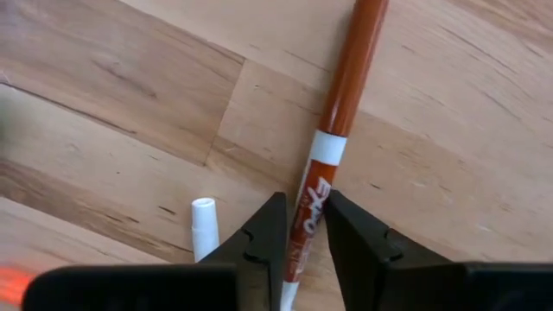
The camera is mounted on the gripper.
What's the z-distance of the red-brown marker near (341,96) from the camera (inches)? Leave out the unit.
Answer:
3.1
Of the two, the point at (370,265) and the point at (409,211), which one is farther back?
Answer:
point at (409,211)
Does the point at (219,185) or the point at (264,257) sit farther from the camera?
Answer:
point at (219,185)
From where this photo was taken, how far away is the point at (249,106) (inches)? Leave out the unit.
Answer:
3.2
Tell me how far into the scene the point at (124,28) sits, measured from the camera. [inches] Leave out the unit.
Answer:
2.9
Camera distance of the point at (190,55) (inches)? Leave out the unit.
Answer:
3.0
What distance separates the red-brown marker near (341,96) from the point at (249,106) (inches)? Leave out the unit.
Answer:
1.0
